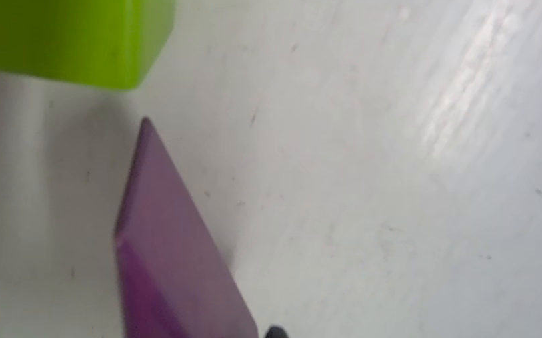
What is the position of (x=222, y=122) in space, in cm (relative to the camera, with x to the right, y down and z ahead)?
(-1.1, -1.0, 9.4)

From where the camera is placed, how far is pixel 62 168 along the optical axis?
10.0cm

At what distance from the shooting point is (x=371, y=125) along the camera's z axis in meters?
0.095

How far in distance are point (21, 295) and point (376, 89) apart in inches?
4.12

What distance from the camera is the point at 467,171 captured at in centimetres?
10.1

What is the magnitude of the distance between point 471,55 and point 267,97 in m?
0.039

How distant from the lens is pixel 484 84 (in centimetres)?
9.1

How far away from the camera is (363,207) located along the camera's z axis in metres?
0.105

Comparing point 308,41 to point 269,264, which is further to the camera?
point 269,264

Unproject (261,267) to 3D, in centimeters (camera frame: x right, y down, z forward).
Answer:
(-0.3, 2.2, 11.5)

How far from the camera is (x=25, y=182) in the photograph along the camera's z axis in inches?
4.01

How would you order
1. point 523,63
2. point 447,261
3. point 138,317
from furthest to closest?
point 447,261 → point 523,63 → point 138,317

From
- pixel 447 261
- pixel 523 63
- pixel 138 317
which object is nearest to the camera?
pixel 138 317

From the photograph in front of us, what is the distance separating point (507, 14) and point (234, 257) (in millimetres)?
75

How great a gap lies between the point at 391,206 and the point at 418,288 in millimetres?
24

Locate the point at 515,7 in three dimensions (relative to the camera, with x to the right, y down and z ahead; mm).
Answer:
(43, -27, 83)

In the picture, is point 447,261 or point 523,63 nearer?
point 523,63

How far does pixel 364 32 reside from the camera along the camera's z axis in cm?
8.5

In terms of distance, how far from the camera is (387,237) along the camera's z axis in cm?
11.0

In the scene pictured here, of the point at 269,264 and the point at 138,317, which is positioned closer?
the point at 138,317

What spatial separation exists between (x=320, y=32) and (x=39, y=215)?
0.079 metres

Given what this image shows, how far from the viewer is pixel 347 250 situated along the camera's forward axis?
0.367 feet
